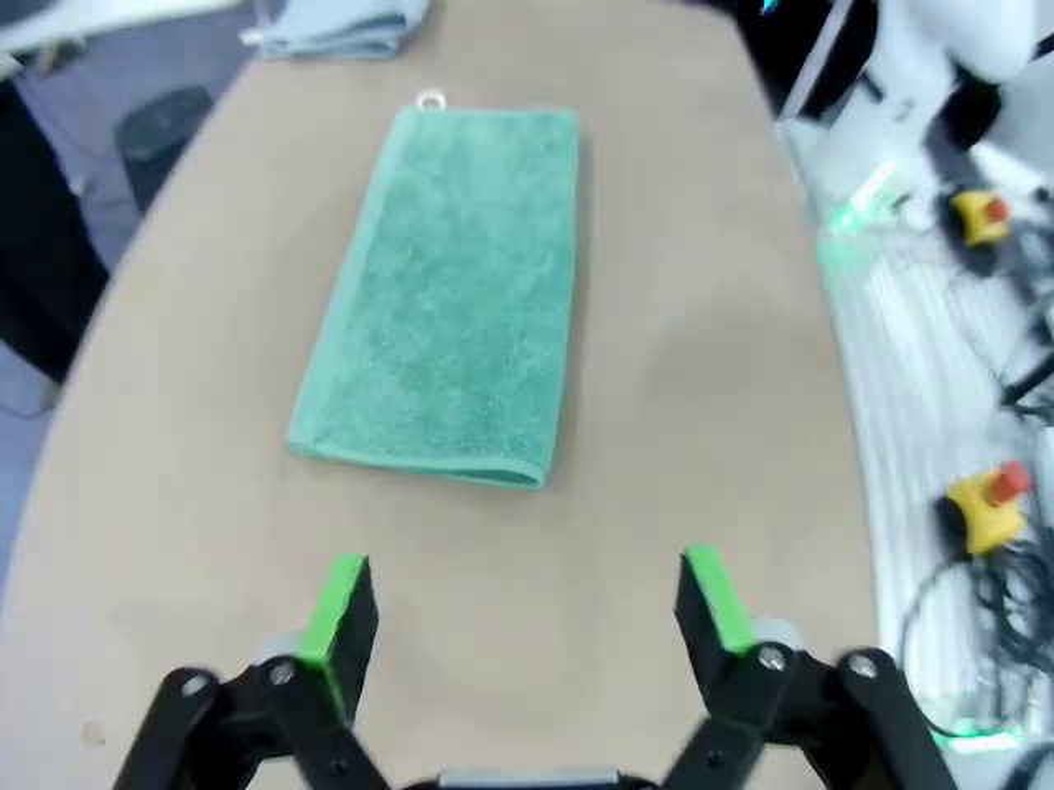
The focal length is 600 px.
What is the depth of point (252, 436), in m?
0.358
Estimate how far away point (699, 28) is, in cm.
66.8
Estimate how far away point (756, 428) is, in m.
0.398
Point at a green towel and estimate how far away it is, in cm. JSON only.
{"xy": [433, 377], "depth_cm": 38.9}
